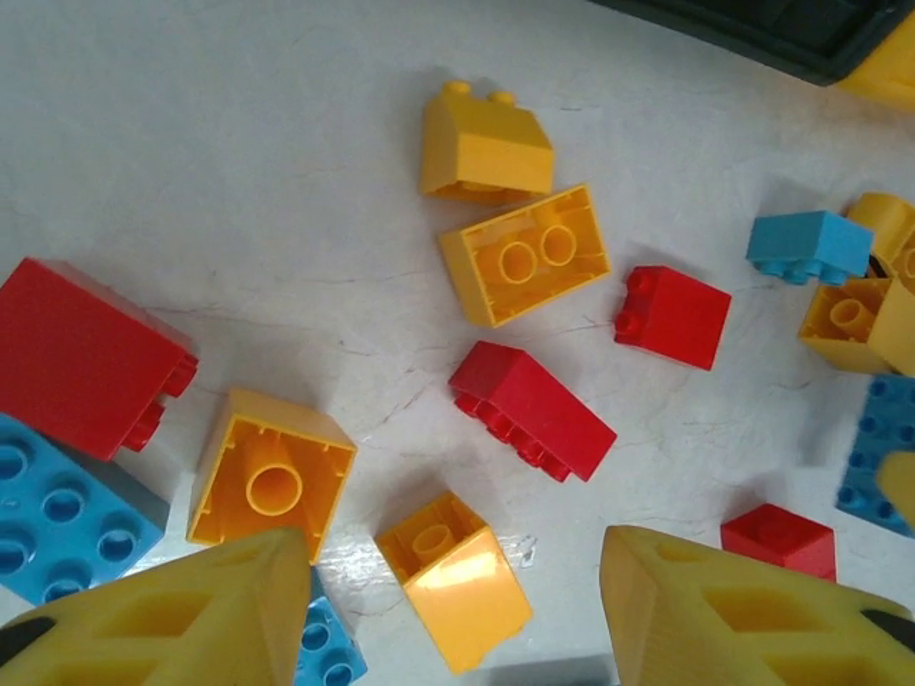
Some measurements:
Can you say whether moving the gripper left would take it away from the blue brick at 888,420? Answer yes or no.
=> Yes
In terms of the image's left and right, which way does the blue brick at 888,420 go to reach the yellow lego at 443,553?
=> Left
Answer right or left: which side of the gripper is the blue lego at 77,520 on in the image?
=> Left
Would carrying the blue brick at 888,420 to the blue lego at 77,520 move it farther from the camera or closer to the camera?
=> Closer
